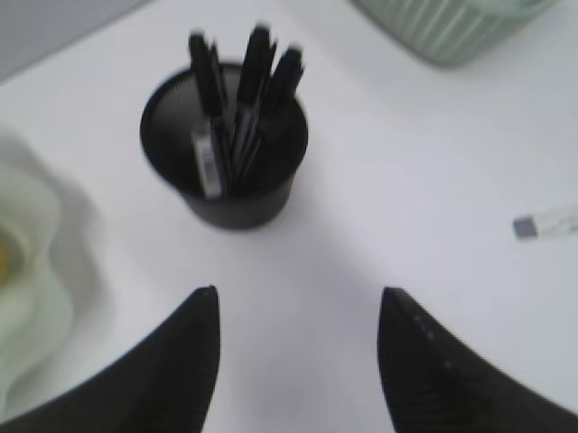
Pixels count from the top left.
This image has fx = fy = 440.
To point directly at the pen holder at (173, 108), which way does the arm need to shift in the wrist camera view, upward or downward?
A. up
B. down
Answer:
A.
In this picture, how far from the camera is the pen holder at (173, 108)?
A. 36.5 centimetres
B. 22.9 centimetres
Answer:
B.
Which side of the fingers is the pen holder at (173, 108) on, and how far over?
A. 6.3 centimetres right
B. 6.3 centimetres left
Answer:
B.
